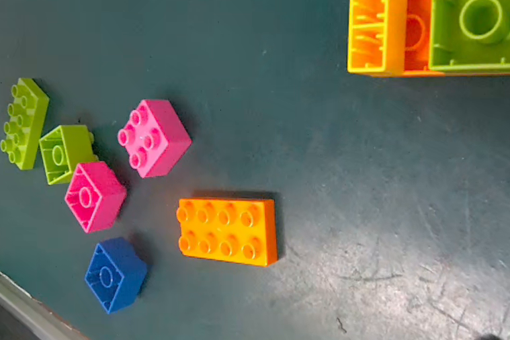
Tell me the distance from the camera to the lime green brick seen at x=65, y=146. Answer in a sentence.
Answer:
By my estimate, the lime green brick seen at x=65, y=146 is 312 mm from the camera.
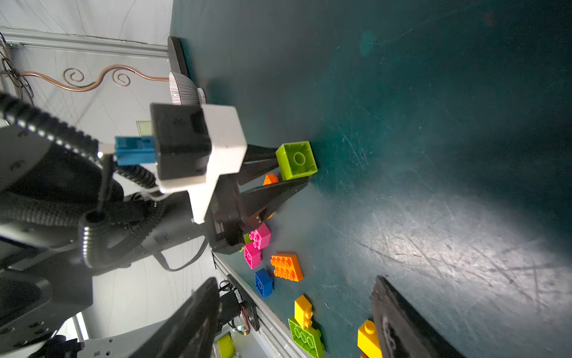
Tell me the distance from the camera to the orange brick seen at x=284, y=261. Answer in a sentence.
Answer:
By my estimate, the orange brick seen at x=284, y=261 is 288 mm from the camera.
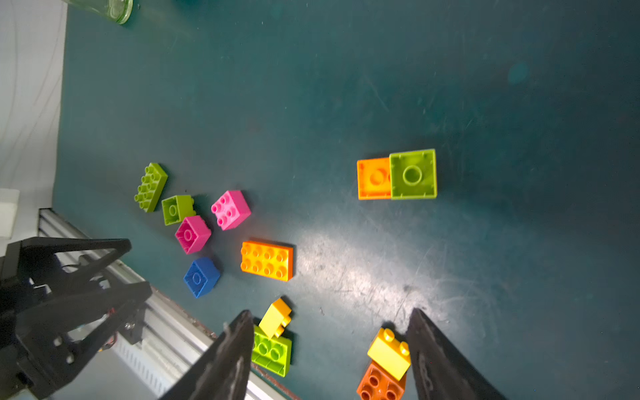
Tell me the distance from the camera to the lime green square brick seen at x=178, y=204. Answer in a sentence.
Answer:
By my estimate, the lime green square brick seen at x=178, y=204 is 290 mm from the camera.
